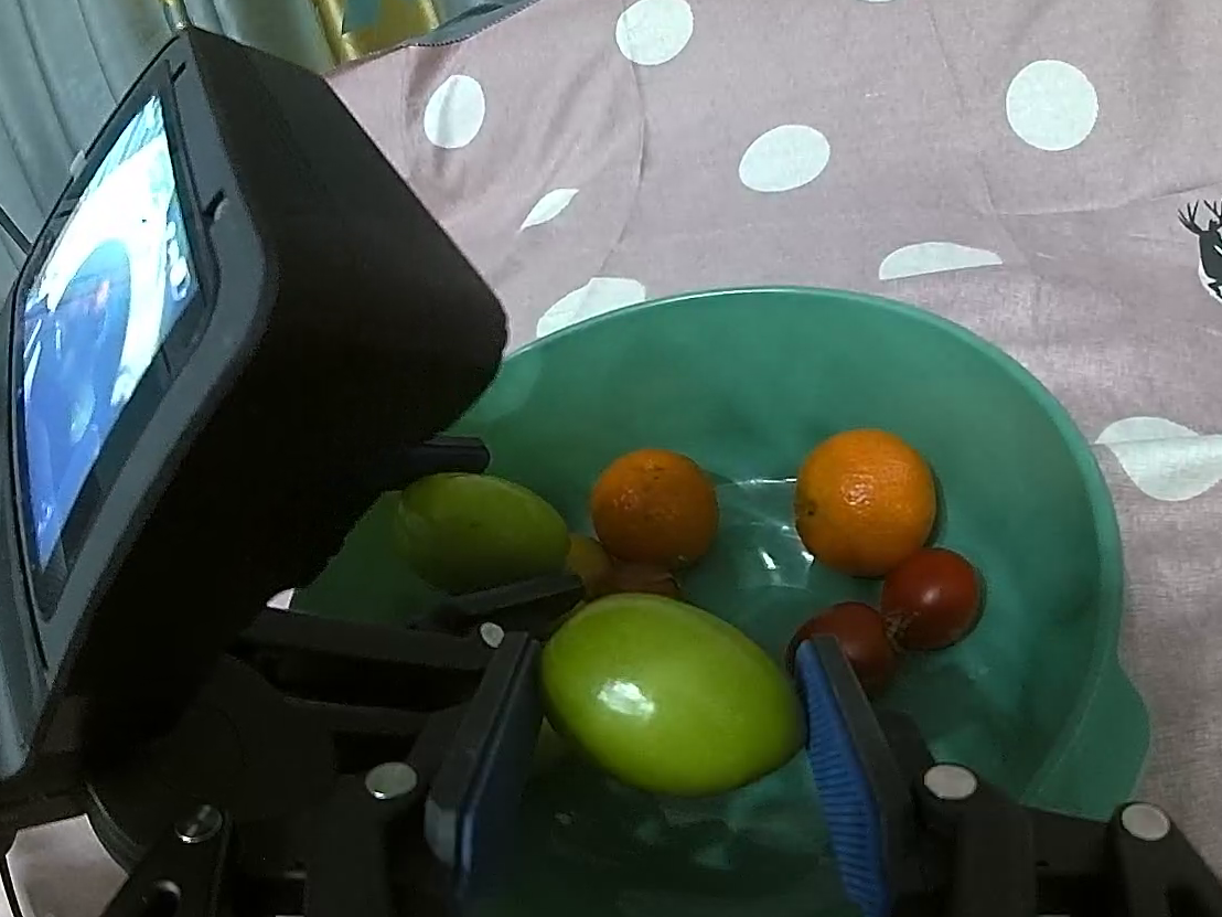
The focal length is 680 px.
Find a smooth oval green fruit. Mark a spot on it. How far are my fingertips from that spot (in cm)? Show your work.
Where the fingertips would meet: at (682, 669), depth ≈ 12.9 cm
Smooth oval green fruit: at (657, 689), depth ≈ 10.0 cm
Ahead = object depth − fingertip depth = 10.0 − 12.9 = -2.9 cm
Right of the fingertips ≈ -0.4 cm
Down from the fingertips ≈ -0.5 cm
Distance = √(ahead² + right² + down²) = √((-2.9)² + (-0.4)² + (-0.5)²) = 3.0 cm
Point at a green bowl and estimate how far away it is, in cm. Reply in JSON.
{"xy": [639, 898], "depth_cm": 14.8}
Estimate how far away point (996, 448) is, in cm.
17.0
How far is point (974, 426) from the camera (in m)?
0.18
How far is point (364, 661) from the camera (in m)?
0.12
